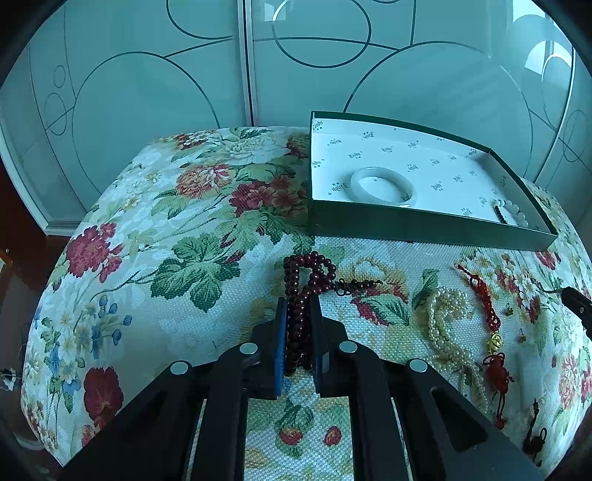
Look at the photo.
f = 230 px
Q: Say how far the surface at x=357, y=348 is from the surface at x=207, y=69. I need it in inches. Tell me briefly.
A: distance from the surface at x=357, y=348 to the surface at x=207, y=69 is roughly 17.3 inches
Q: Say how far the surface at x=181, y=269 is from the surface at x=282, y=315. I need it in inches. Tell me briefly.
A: distance from the surface at x=181, y=269 to the surface at x=282, y=315 is roughly 4.1 inches
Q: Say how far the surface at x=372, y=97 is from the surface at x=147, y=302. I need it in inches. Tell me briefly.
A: distance from the surface at x=372, y=97 to the surface at x=147, y=302 is roughly 16.3 inches
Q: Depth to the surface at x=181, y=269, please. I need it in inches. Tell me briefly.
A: The range from the camera to the surface at x=181, y=269 is 6.3 inches.
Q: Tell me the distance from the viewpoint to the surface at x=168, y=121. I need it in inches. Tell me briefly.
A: The surface at x=168, y=121 appears at a camera distance of 13.9 inches.
